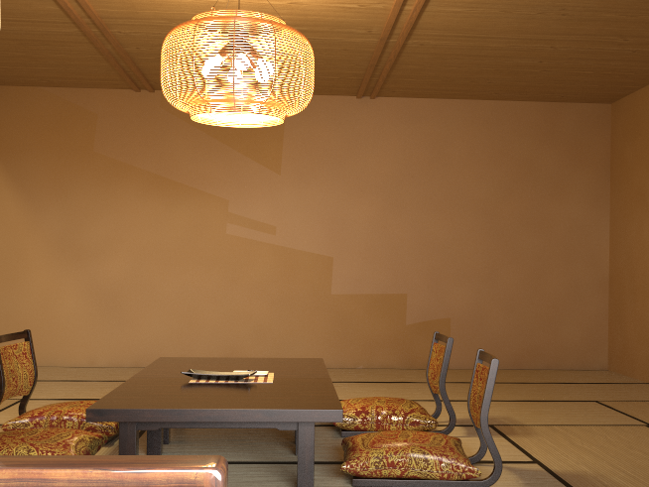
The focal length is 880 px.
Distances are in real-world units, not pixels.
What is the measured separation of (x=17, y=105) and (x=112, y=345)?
2.30 metres

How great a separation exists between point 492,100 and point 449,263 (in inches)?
61.7

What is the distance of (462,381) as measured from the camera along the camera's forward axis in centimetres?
718

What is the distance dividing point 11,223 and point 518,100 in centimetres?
474

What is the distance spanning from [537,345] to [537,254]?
0.85 meters

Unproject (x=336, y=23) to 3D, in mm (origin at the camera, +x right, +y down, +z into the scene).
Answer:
(82, -1424, 5727)

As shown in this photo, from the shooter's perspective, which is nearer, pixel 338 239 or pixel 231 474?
pixel 231 474

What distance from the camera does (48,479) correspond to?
1663mm

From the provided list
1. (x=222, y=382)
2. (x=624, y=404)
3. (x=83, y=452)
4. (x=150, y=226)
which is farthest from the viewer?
(x=150, y=226)

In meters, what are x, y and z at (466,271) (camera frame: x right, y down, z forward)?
(1.32, 0.26, 8.11)

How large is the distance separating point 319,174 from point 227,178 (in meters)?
0.83

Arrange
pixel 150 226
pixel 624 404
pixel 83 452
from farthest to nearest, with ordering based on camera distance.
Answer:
pixel 150 226 → pixel 624 404 → pixel 83 452

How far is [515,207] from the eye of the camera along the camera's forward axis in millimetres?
8145

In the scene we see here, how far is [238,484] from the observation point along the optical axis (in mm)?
3677

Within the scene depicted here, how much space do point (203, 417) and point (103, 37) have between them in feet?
12.0

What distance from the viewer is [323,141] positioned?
26.5 feet

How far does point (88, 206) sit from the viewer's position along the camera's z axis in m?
7.98

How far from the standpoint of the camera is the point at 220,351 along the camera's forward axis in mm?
7994

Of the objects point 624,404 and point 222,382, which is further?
point 624,404

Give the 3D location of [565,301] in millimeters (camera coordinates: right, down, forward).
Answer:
(2250, 538, 8139)

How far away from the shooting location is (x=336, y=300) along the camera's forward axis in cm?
804

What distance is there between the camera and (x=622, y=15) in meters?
5.40
